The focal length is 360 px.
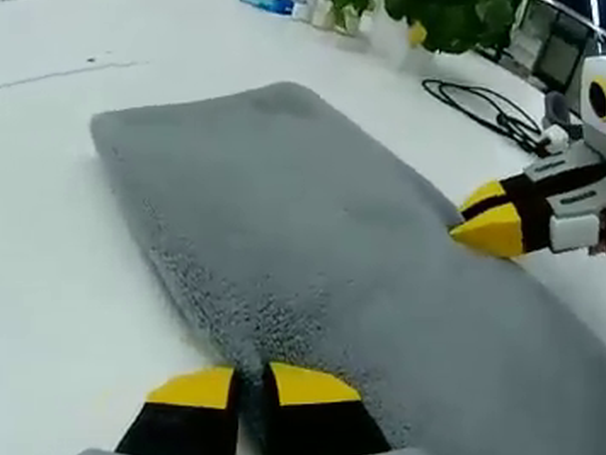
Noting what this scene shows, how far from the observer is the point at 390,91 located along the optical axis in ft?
1.455

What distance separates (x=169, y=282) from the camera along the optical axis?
5.33 inches

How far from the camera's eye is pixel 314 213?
0.570 ft

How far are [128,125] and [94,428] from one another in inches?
6.32

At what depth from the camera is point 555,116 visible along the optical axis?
57.6 cm

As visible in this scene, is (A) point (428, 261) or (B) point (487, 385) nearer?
(B) point (487, 385)

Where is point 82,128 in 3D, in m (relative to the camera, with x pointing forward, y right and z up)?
(0.208, -0.151, 0.067)

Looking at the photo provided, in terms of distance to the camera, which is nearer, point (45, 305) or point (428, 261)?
point (45, 305)

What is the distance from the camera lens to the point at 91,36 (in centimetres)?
35.5

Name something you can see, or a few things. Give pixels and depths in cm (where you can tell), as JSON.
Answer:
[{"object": "black cable", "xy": [484, 115]}, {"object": "grey towel", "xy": [315, 232], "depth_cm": 16.5}]

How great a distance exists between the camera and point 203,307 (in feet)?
0.416

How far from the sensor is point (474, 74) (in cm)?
83.4

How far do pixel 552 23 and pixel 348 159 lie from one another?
271.06 inches

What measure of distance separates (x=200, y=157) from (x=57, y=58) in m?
0.270

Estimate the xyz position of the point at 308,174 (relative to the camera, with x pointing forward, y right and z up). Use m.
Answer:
(0.197, 0.003, 0.029)

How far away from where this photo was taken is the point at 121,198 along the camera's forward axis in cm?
16.1

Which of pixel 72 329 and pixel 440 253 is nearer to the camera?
pixel 72 329

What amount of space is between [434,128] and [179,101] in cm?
27.9
